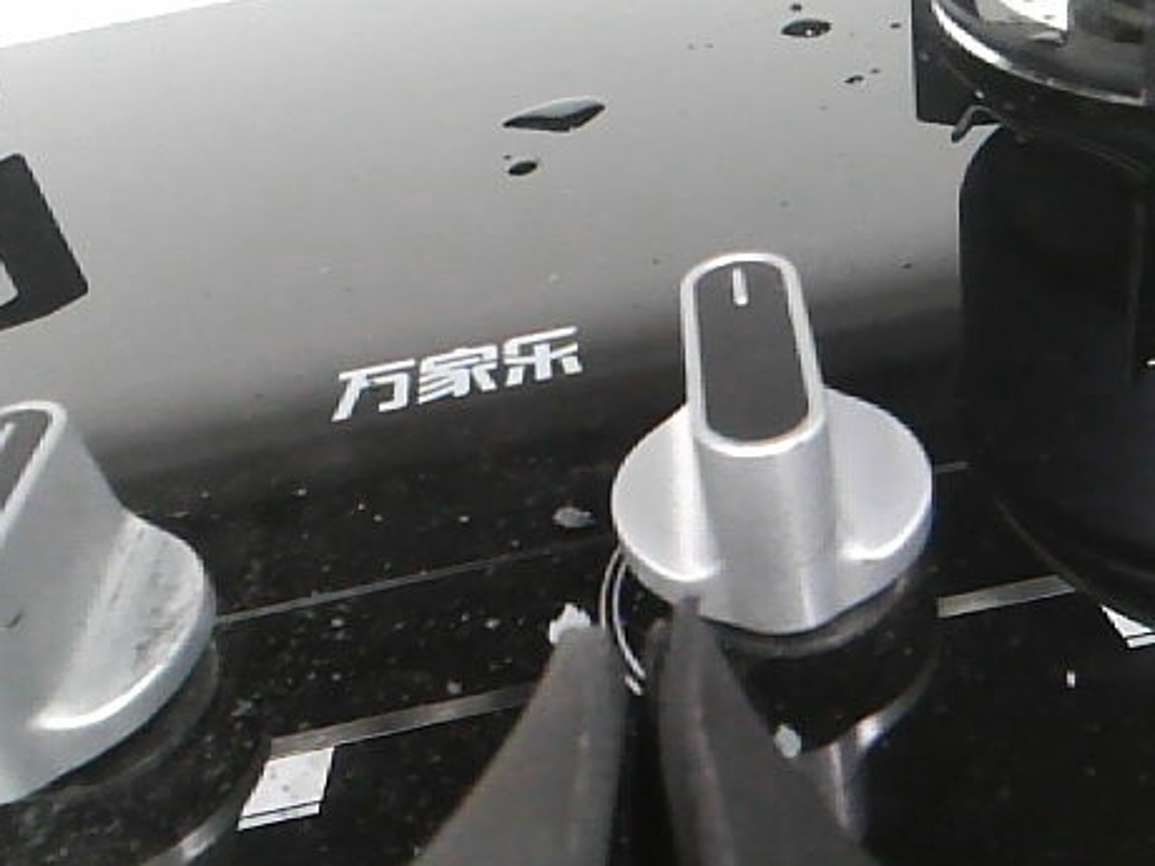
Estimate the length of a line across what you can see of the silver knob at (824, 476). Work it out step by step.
Real size ≈ 3.7 cm
Edge pixels: (666, 422), (932, 513)
Size in the image = √((932 − 666)² + (513 − 422)²) = 281 px
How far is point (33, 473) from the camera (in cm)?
15.4
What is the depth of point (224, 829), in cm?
15.3
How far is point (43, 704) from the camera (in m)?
0.146
